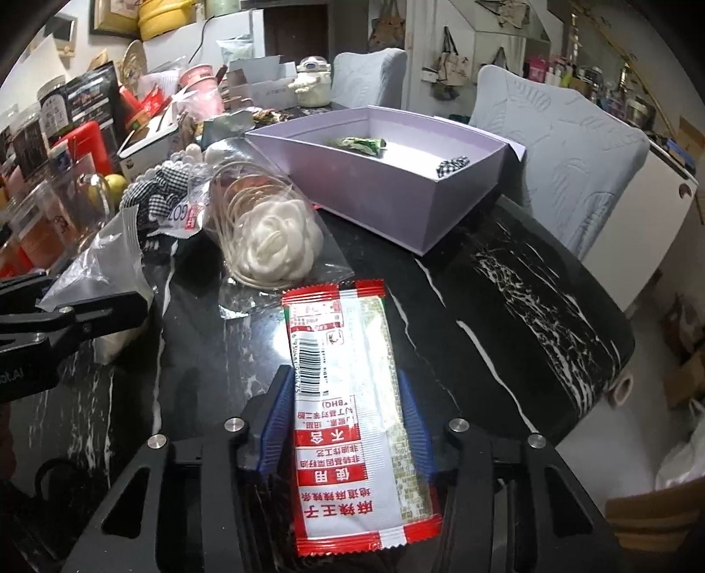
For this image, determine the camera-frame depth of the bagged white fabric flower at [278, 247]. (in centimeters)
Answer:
16.8
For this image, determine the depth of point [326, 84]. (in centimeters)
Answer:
58.8
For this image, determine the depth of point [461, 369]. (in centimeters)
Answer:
13.3
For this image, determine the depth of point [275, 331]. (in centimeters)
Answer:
14.9
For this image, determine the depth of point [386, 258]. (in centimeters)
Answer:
18.9
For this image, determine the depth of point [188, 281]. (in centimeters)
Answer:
17.5
